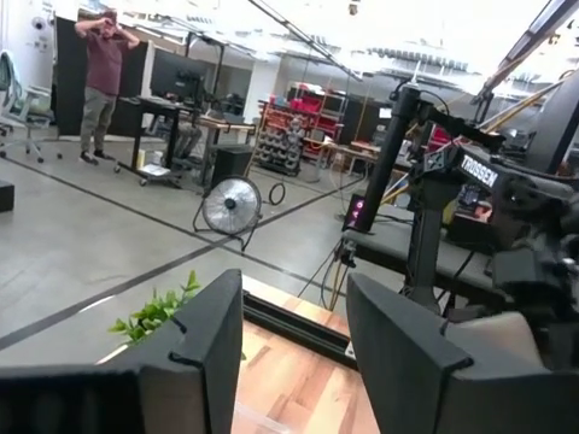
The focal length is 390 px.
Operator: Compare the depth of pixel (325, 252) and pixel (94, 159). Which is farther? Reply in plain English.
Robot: Farther: pixel (94, 159)
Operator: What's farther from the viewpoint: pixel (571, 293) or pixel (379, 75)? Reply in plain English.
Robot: Pixel (379, 75), I'd say.
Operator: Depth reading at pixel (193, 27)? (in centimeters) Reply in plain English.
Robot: Roughly 530 centimetres from the viewpoint.
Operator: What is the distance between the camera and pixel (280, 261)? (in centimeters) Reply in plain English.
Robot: Somewhere near 321 centimetres.
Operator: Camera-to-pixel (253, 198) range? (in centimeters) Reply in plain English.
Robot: I'd say 338 centimetres.
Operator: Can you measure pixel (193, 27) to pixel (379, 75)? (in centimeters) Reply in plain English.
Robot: Straight line: 261 centimetres.
